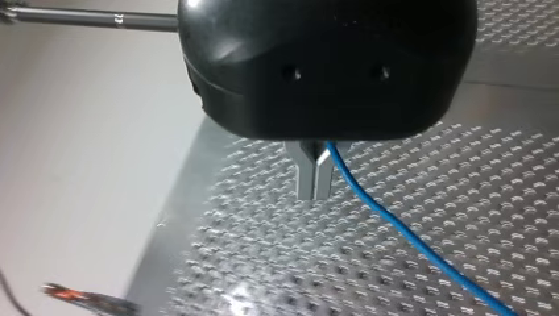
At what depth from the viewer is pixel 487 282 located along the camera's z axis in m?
0.359

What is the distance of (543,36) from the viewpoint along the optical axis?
0.494 metres

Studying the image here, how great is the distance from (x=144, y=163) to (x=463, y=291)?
0.395 metres

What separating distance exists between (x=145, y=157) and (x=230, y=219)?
0.168m

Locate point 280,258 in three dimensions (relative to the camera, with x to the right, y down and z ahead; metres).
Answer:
(-0.004, 0.089, 0.404)

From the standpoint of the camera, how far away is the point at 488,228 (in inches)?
15.08

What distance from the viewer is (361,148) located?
17.90 inches

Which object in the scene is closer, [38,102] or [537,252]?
[537,252]

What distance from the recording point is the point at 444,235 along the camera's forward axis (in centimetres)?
38.8

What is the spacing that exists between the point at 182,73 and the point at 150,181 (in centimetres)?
19.5

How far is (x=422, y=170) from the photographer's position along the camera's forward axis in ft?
1.402

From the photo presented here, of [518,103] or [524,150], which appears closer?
[524,150]

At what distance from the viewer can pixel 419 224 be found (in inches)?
15.62

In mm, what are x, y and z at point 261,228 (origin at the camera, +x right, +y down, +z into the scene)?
(-24, 62, 424)

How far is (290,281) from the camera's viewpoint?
1.280 ft

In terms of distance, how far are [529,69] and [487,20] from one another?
0.095 m

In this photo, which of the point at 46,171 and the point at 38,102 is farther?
the point at 38,102
